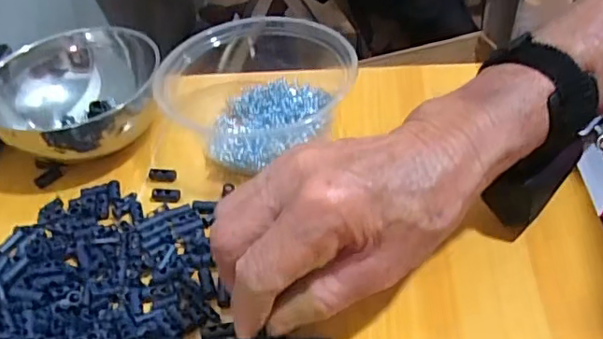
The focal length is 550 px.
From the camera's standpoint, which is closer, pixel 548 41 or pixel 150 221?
pixel 548 41

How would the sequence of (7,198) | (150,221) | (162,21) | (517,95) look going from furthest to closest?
(162,21) > (7,198) > (150,221) > (517,95)

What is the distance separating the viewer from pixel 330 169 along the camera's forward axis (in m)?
0.232

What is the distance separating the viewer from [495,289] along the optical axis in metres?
0.305

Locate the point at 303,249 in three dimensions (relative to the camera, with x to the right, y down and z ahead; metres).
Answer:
(0.001, 0.033, 0.227)

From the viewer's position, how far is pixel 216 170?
387 millimetres

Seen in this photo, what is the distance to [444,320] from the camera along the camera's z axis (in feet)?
0.969

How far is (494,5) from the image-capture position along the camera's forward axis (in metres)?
0.949

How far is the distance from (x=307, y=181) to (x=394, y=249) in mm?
50

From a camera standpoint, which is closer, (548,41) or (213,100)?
(548,41)

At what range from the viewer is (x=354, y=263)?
244 millimetres

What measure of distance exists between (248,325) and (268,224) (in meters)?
0.050

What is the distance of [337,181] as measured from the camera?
0.228 meters

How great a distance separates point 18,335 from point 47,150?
131mm

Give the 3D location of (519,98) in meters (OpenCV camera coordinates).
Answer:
(0.108, -0.035, 0.271)

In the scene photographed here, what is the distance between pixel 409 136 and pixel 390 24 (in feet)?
2.500

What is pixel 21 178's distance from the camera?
0.405 m

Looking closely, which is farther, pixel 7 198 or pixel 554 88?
pixel 7 198

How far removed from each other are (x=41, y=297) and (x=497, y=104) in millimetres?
265

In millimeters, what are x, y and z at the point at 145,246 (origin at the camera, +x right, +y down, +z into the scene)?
(-97, 48, 344)

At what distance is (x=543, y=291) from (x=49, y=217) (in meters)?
0.313

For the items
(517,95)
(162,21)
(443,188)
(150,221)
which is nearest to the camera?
(443,188)

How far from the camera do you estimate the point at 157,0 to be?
157.0cm
